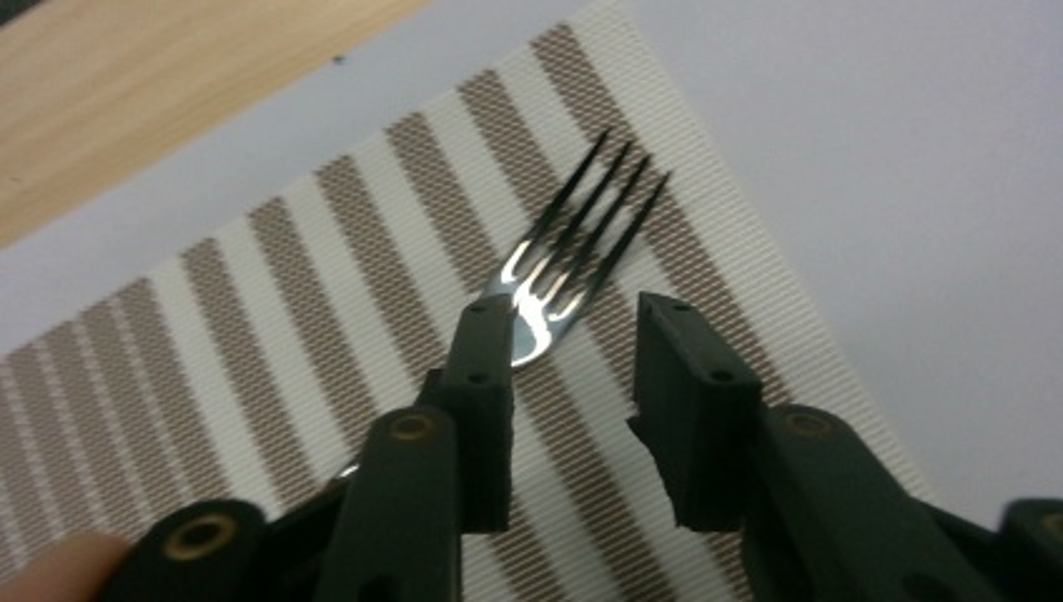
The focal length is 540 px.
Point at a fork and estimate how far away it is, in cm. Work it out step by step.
Pixel: (552, 292)
Opposite edges: (534, 224), (605, 280)
Span in pixels = √((605 - 534)² + (280 - 224)²) = 90 px
Physical span ≈ 2.4 cm
Distance = focal length × physical span / span in pixels = 540 × 2.4 / 90 = 14.4 cm
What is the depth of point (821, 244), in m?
0.135
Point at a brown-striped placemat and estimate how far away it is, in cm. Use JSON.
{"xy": [204, 392], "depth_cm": 14.8}
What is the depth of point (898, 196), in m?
0.135
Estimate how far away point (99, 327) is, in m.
0.156
